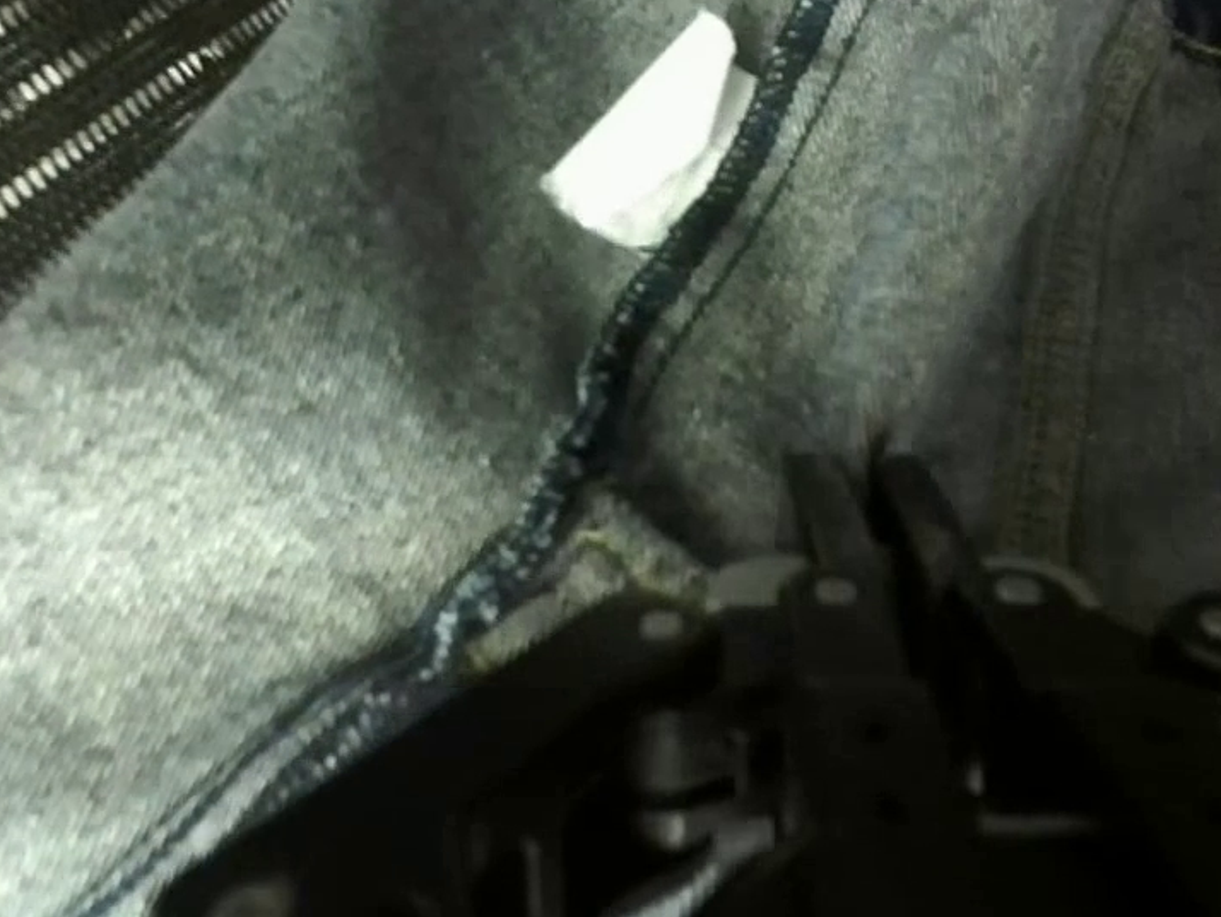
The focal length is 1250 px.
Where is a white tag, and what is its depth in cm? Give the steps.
Location: (630, 178)
Endpoints: (585, 227), (736, 66)
Size in the image = sqrt((736 - 585)^2 + (227 - 66)^2) = 221 px
Real size: about 3.3 cm
Depth = focal length * real size / size in the image = 1250 * 3.3 / 221 = 18.7 cm
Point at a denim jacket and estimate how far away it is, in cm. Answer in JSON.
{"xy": [1146, 247], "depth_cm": 25.6}
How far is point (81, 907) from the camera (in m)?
0.148
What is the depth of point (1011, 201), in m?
0.189
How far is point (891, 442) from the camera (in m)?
0.173
